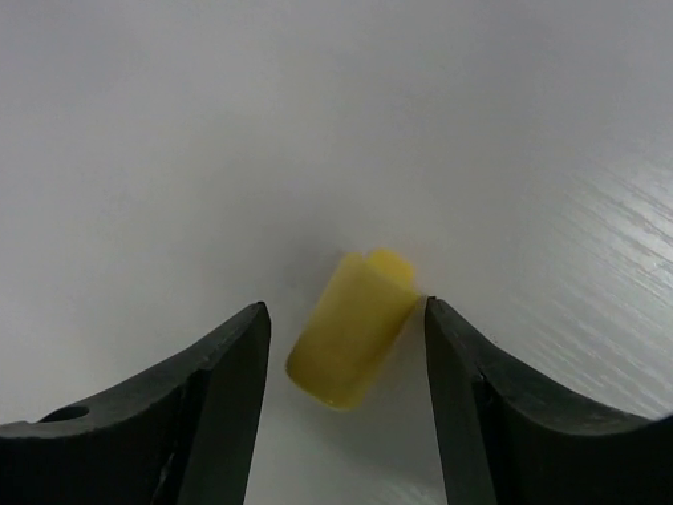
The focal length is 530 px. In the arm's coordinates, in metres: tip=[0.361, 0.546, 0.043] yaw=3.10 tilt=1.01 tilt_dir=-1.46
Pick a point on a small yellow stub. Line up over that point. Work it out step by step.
Small yellow stub: pixel (369, 298)
Going straight down, the gripper lands at: (346, 313)
Gap right in the image ~ 0.008 m
Gap up in the image ~ 0.004 m
Image right, in the arm's axes = (cos(yaw), sin(yaw)) = (cos(3.10), sin(3.10)) = (-0.999, 0.042)
Image up, in the arm's axes = (-sin(yaw), cos(yaw)) = (-0.042, -0.999)
Move = gap right * image right + gap up * image up = 0.008 * (-0.999, 0.042) + 0.004 * (-0.042, -0.999) = (-0.008, -0.004) m
New position = tip + move = (0.361, 0.546) + (-0.008, -0.004) = (0.353, 0.542) m
Distance to move = sqrt((-0.008)**2 + (-0.004)**2) = 0.009 m
Already lined up (within 0.02 m)? 0.009 < 0.02, so yes
